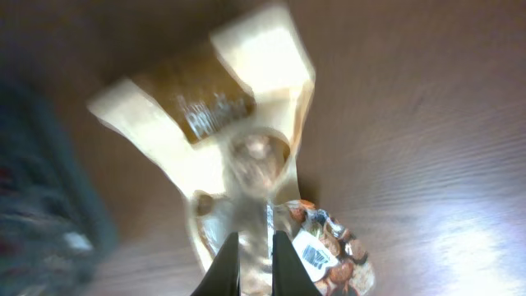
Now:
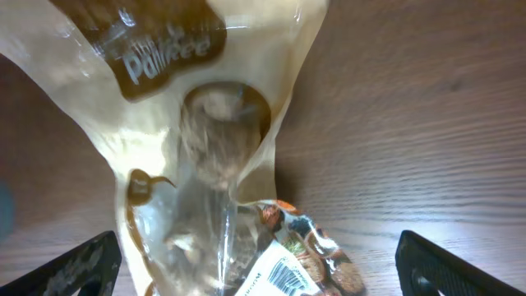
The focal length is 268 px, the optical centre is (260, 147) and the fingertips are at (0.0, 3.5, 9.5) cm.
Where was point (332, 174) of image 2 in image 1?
[341, 177]
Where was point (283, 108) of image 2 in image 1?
[297, 140]
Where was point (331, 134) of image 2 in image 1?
[337, 146]
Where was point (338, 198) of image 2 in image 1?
[347, 194]
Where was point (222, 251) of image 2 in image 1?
[266, 240]
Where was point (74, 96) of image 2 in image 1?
[155, 146]
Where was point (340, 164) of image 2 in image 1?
[346, 168]
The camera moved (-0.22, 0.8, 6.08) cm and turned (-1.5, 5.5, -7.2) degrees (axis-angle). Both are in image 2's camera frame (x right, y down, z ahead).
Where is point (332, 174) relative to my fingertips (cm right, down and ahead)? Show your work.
Match in image 1: (341, 177)
Lens distortion: small
Without the rotation = (341, 177) rotated by (1.5, -5.5, 7.2) degrees = (310, 177)
Shift in x = 310 - 332 = -22 px
Pixels from centre = 310 - 260 = 50 px
Depth = (focal length * move right - pixels from centre * move ahead) / shift = (268 * (-0.22) - 50 * 6.08) / (-22) = (-58.96 - 304) / (-22) = -362.96 / (-22) = 16.5 cm
Right of the camera = (x - centre x) * depth / focal length = (332 - 260) * 16.5 / 268 = 4.4 cm
Down from the camera = (y - centre y) * depth / focal length = (174 - 147) * 16.5 / 268 = 1.7 cm
From the fingertips = (right, down, depth) - fingertips = (4.4, 1.7, 16.5) - (0.0, 3.5, 9.5) = (4.4, -1.8, 7.0) cm
Between the fingers? no
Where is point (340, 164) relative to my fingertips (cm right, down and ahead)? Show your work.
Match in image 1: (346, 168)
Lens distortion: small
Without the rotation = (346, 168) rotated by (1.5, -5.5, 7.2) degrees = (316, 169)
Shift in x = 316 - 340 = -24 px
Pixels from centre = 316 - 260 = 56 px
Depth = (focal length * move right - pixels from centre * move ahead) / shift = (268 * (-0.22) - 56 * 6.08) / (-24) = (-58.96 - 340.48) / (-24) = -399.44 / (-24) = 16.6 cm
Right of the camera = (x - centre x) * depth / focal length = (340 - 260) * 16.6 / 268 = 5.0 cm
Down from the camera = (y - centre y) * depth / focal length = (164 - 147) * 16.6 / 268 = 1.1 cm
From the fingertips = (right, down, depth) - fingertips = (5.0, 1.1, 16.6) - (0.0, 3.5, 9.5) = (5.0, -2.4, 7.1) cm
Between the fingers? no
